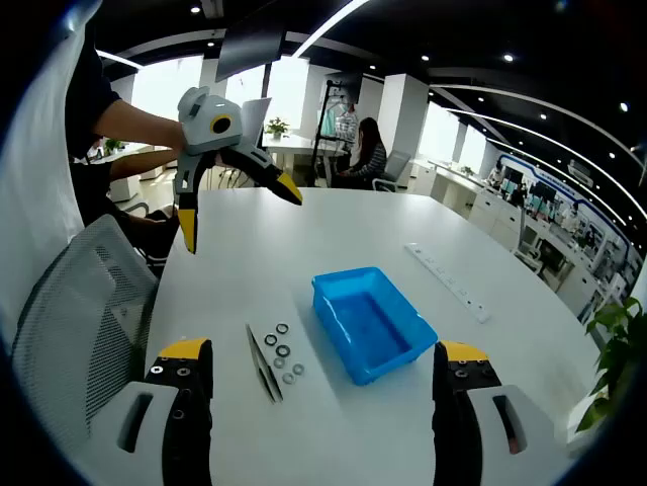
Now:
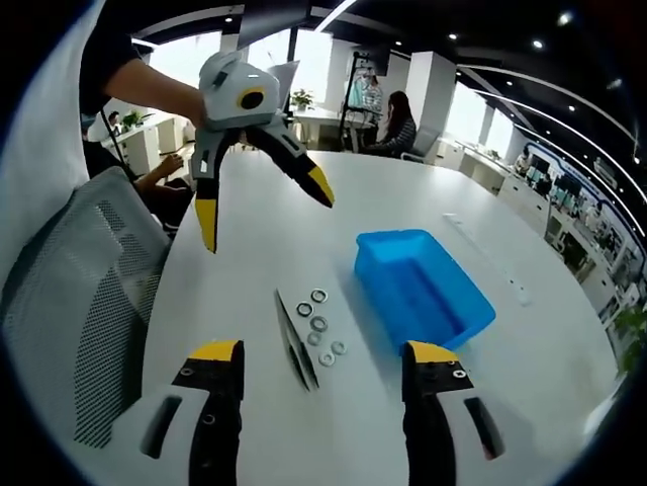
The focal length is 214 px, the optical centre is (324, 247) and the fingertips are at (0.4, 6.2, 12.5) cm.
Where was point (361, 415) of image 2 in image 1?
[318, 422]
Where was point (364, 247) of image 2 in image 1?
[318, 288]
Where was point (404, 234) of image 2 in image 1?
[357, 272]
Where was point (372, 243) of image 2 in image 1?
[325, 284]
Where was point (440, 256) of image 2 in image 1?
[389, 290]
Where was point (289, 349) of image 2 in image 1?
[258, 371]
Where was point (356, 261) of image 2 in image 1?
[313, 299]
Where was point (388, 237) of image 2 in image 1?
[341, 277]
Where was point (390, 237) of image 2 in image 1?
[343, 277]
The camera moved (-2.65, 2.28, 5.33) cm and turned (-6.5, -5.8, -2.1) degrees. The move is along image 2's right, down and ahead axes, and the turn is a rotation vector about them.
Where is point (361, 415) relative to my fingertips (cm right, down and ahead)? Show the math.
In image 1: (318, 422)
Lens distortion: too large to triangulate
Depth ~ 14.2 cm
Right of the camera ~ 3.2 cm
Down from the camera ~ 14.7 cm
Offset = (right, down, depth) - fingertips = (3.2, 14.7, 14.2) - (0.4, 6.2, 12.5) = (2.8, 8.5, 1.7) cm
Between the fingers? no
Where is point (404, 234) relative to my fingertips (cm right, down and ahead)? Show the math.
In image 1: (357, 272)
Lens distortion: too large to triangulate
Depth ~ 28.4 cm
Right of the camera ~ 11.2 cm
Down from the camera ~ -1.8 cm
Offset = (right, down, depth) - fingertips = (11.2, -1.8, 28.4) - (0.4, 6.2, 12.5) = (10.8, -8.0, 15.9) cm
Between the fingers? no
